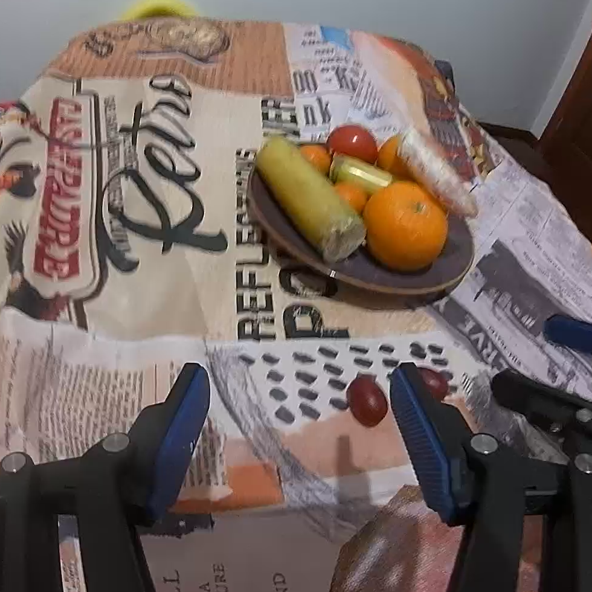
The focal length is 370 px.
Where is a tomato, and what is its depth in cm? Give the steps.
Position in the image: (353, 141)
Edge pixels: (329, 134), (377, 148)
Size in pixels = sqrt((377 - 329)**2 + (148 - 134)**2) = 50 px
True size ~ 4.5 cm
Distance = focal length * true size / size in pixels = 370 * 4.5 / 50 = 33.3 cm
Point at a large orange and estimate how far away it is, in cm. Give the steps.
Position in the image: (406, 225)
Edge pixels: (373, 194), (432, 260)
Size in pixels = sqrt((432 - 373)**2 + (260 - 194)**2) = 89 px
True size ~ 6.2 cm
Distance = focal length * true size / size in pixels = 370 * 6.2 / 89 = 25.8 cm
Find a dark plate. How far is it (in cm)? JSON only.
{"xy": [359, 271], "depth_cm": 25.5}
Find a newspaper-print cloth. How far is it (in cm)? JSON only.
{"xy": [40, 293], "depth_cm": 19.3}
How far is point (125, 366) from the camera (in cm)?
19.0
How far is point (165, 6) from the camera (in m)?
0.919
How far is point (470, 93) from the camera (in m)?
1.595
